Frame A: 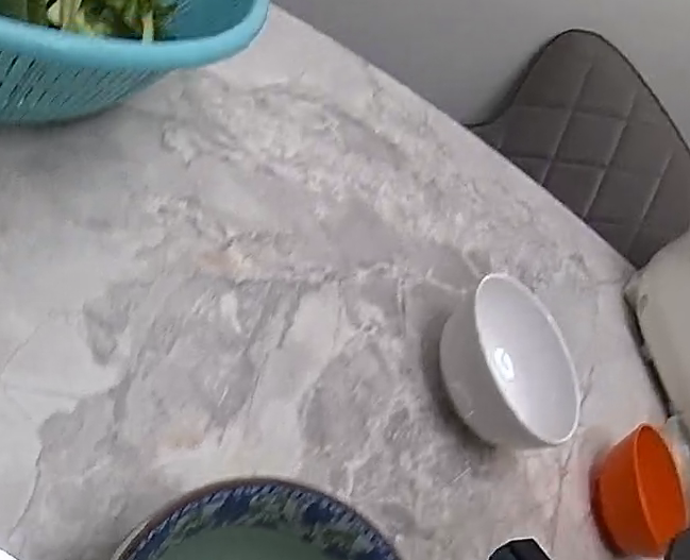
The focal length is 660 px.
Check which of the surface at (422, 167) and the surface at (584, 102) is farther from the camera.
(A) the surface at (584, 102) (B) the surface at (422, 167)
(A)
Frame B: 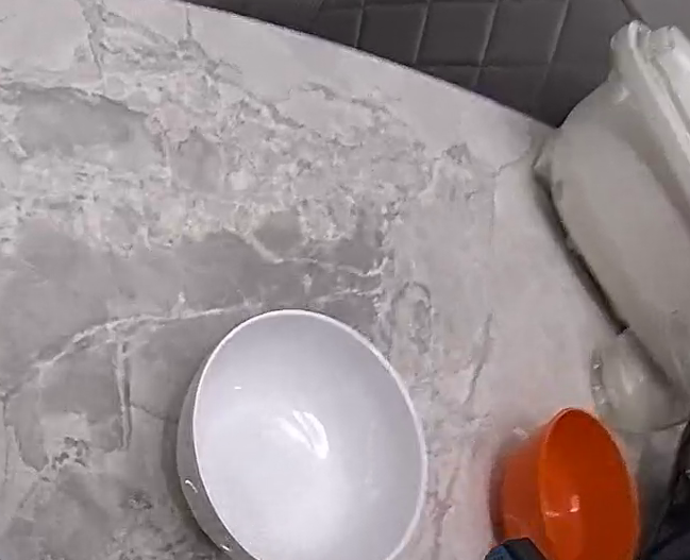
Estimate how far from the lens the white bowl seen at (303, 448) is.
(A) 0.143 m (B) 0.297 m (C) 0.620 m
(B)
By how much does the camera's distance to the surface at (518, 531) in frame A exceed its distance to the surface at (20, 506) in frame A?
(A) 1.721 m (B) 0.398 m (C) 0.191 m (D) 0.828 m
(C)
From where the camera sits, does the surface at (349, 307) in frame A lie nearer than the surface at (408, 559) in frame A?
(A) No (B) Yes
(A)
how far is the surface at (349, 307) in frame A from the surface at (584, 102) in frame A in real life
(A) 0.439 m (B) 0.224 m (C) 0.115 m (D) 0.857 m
(D)
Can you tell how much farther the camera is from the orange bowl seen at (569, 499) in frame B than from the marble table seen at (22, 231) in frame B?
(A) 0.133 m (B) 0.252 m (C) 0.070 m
(A)
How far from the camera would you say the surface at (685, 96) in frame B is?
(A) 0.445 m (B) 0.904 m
(A)
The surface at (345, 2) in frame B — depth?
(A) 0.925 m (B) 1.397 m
(A)
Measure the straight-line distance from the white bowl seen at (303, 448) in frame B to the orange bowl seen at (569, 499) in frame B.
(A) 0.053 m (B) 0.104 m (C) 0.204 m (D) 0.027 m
(C)
